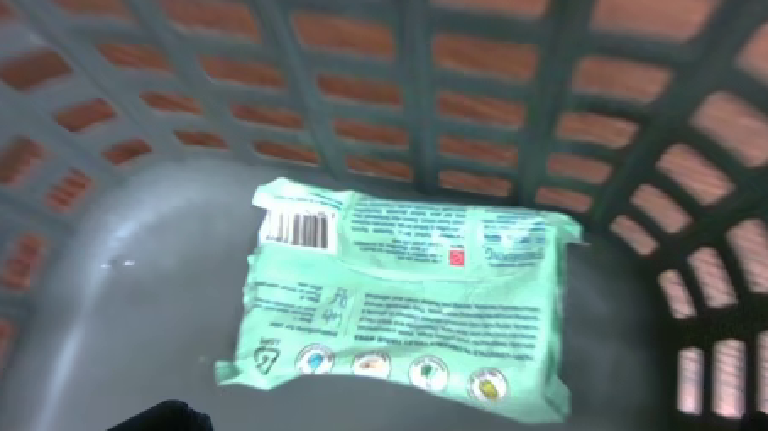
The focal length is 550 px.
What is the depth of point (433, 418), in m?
0.198
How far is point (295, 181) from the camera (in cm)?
20.9
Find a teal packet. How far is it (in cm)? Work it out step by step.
Pixel: (405, 289)
Edges: (246, 281), (560, 319)
Size in the image = sqrt((560 - 246)^2 + (319 - 281)^2) = 316 px
Physical size ≈ 11.1 cm
Distance from the camera = focal length * physical size / size in the image = 550 * 11.1 / 316 = 19.3 cm
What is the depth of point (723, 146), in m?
0.132
